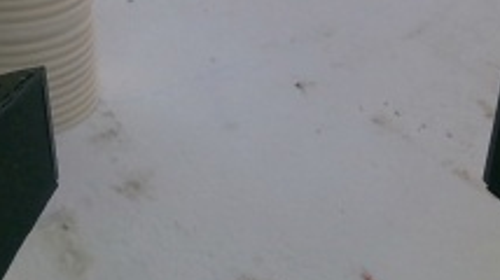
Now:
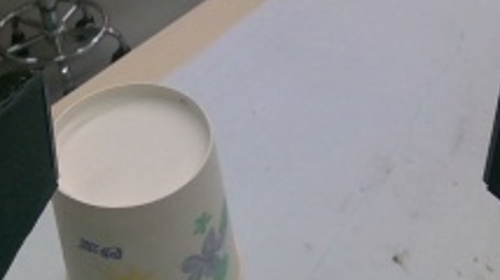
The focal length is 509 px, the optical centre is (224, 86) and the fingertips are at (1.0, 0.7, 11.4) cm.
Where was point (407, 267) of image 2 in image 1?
[307, 92]
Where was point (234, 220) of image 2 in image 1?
[150, 30]
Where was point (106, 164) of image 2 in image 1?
out of view
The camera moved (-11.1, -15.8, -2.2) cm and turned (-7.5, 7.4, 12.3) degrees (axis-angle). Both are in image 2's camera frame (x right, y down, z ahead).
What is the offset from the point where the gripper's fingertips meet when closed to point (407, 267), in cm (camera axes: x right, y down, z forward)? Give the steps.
Same point in image 1: (307, 92)
Lens distortion: small
Corrected for the turn = (307, 92) rotated by (7.5, -7.4, -12.3) degrees = (234, 15)
Parallax in y = 15 − 267 = -252 px
Pixels from centre = 15 − 86 = -71 px
Depth = (focal length × move down − pixels from centre × move ahead) ÷ parallax = (509 × (-15.8) − (-71) × (-2.2)) ÷ (-252) = (-8042.2 − 156.2) ÷ (-252) = -8198.4 ÷ (-252) = 32.5 cm
Right of the camera ≈ 11.8 cm
Down from the camera ≈ 11.7 cm
Offset = (right, down, depth) − fingertips = (11.8, 11.7, 32.5) − (1.0, 0.7, 11.4) = (10.8, 11.0, 21.1) cm
Between the fingers? no
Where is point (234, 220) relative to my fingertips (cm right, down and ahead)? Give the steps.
Same point in image 1: (150, 30)
Lens distortion: small
Corrected for the turn = (150, 30) rotated by (7.5, -7.4, -12.3) degrees = (61, -16)
Parallax in y = -16 − 220 = -236 px
Pixels from centre = -16 − 86 = -102 px
Depth = (focal length × move down − pixels from centre × move ahead) ÷ parallax = (509 × (-15.8) − (-102) × (-2.2)) ÷ (-236) = (-8042.2 − 224.4) ÷ (-236) = -8266.6 ÷ (-236) = 35.0 cm
Right of the camera = (x − centre x) × depth ÷ focal length = (234 − 224) × 35.0 ÷ 509 = 0.7 cm
Down from the camera = (y − centre y) × depth ÷ focal length = (220 − 86) × 35.0 ÷ 509 = 9.2 cm
Offset = (right, down, depth) − fingertips = (0.7, 9.2, 35.0) − (1.0, 0.7, 11.4) = (-0.3, 8.5, 23.6) cm
Between the fingers? no
